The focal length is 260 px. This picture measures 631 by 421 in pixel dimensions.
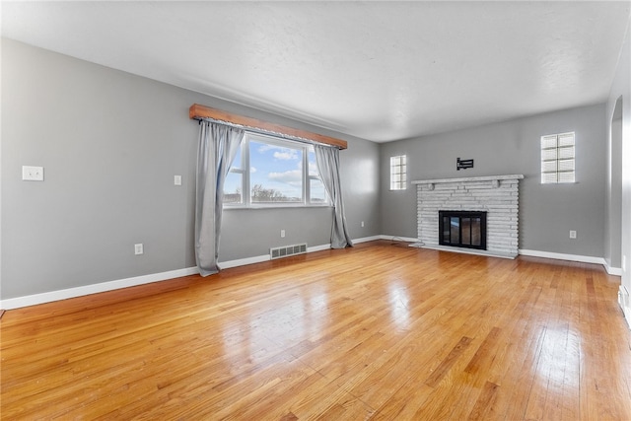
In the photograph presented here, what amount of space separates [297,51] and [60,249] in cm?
298

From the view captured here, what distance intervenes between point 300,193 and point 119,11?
3.29 m

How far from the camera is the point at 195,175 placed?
135 inches

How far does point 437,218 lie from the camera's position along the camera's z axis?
5.46m

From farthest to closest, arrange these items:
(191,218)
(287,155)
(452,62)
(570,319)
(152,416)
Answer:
1. (287,155)
2. (191,218)
3. (452,62)
4. (570,319)
5. (152,416)

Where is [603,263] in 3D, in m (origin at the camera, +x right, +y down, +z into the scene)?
(4.13, 0.76, 3.77)

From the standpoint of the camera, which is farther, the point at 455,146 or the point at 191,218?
the point at 455,146

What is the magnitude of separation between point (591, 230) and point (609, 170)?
3.34 ft

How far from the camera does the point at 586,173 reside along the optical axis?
156 inches

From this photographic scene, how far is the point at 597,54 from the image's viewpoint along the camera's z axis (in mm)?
2562

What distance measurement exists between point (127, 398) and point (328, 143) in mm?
4454

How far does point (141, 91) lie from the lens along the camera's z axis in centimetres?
301

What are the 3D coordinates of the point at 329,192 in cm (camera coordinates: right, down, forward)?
(28, -35, 515)

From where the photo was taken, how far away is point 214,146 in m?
3.54

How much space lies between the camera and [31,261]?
7.93 feet

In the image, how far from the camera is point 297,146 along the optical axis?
4715 millimetres

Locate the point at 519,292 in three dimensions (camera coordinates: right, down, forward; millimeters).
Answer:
(2091, 840, 2705)

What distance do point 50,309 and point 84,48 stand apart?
2.41 metres

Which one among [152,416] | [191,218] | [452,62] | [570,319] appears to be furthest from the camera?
[191,218]

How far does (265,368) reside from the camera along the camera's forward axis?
150 centimetres

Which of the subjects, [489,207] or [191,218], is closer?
[191,218]

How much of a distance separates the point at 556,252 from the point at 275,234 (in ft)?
14.9

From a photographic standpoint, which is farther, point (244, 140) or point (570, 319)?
point (244, 140)
